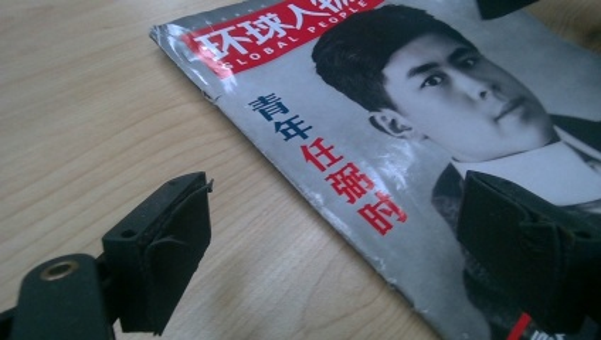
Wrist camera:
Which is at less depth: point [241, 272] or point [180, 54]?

Point [241, 272].

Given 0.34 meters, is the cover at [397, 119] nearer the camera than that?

Yes.

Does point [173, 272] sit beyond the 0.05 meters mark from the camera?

Yes.

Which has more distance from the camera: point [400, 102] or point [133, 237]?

Point [400, 102].

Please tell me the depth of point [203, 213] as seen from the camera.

0.086 meters.

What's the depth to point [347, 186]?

0.141 meters.

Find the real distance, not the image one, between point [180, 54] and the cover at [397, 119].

0.132 meters.

